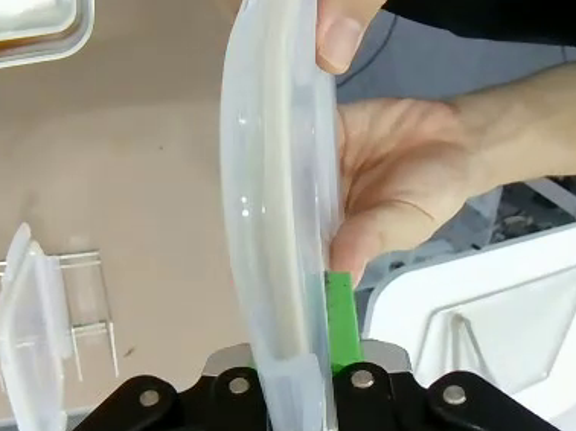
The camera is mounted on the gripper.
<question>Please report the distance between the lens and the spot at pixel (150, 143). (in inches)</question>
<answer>18.9 inches</answer>
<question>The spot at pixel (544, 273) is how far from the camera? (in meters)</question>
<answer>0.871 meters</answer>
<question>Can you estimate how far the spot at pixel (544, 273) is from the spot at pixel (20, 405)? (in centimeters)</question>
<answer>80.9 centimeters</answer>
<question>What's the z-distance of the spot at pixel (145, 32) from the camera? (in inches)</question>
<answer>17.1 inches</answer>
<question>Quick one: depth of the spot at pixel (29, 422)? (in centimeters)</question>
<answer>39.9 centimeters</answer>
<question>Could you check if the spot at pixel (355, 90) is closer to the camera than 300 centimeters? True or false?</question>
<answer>True</answer>
